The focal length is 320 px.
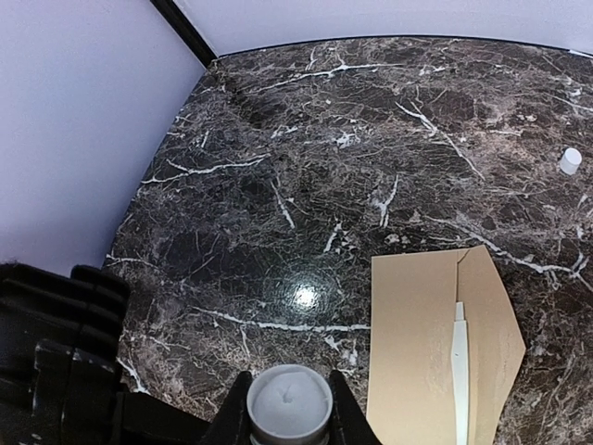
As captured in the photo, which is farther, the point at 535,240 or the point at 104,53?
the point at 104,53

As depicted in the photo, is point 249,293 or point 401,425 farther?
point 249,293

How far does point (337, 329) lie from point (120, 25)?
681 mm

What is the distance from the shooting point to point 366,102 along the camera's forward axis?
17.10 inches

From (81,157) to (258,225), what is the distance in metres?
0.380

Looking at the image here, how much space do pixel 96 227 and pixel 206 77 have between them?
15.94 inches

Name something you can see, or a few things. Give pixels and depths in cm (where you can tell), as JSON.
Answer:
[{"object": "small white cap", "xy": [570, 159]}, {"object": "uncapped glue stick", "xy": [290, 400], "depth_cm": 7.1}]

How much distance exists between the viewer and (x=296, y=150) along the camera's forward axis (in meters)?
0.449

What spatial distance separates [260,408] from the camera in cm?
7.1

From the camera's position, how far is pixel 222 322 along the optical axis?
382 mm

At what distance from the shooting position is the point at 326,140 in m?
0.434

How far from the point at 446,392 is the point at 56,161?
66.1cm

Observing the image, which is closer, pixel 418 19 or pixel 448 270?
pixel 448 270

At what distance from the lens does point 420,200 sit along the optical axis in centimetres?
34.3

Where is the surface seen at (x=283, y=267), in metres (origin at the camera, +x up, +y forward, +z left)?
(-0.053, 0.380, 0.005)

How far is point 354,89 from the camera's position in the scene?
455mm

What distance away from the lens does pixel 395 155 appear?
1.247 feet

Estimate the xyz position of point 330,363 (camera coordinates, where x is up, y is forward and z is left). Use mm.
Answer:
(-148, 310, -45)
